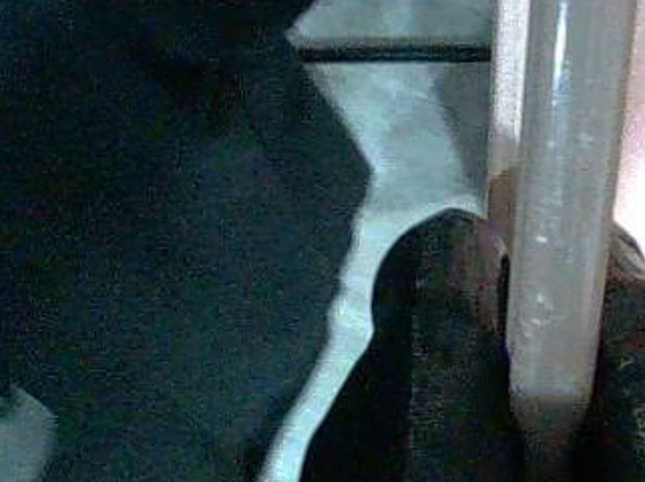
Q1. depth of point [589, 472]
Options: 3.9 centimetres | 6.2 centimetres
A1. 6.2 centimetres

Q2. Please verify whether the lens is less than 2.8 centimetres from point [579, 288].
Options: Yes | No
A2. No

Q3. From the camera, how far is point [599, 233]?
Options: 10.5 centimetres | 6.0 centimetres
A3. 6.0 centimetres

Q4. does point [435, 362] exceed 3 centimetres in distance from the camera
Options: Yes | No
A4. Yes

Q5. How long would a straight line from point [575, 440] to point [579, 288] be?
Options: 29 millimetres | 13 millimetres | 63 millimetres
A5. 13 millimetres

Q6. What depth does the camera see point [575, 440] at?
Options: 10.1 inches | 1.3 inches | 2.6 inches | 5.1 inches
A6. 2.6 inches

